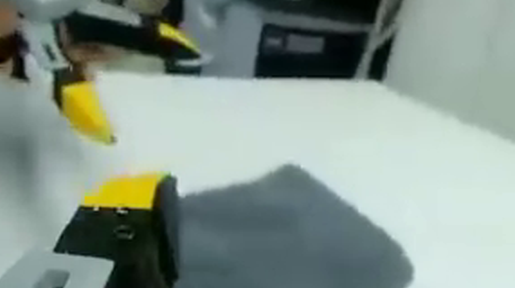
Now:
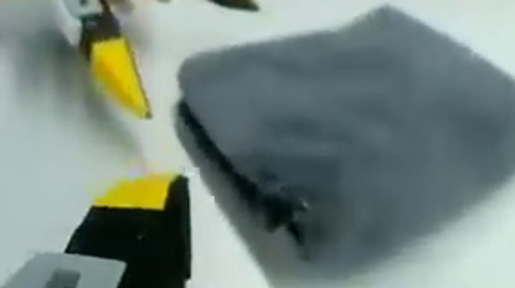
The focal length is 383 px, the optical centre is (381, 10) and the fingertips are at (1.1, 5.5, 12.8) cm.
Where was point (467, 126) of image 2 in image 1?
[343, 272]
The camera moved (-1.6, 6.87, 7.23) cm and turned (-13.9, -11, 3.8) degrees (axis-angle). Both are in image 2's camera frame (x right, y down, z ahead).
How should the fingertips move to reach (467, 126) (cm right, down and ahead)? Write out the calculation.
In image 1: (343, 272)
Lens distortion: too large to triangulate
Depth ~ 21.1 cm
Right of the camera ~ 5.0 cm
Down from the camera ~ 6.8 cm
From the fingertips = (right, down, depth) - fingertips = (5.0, 6.8, 21.1) - (1.1, 5.5, 12.8) = (3.9, 1.3, 8.3) cm
Between the fingers? no
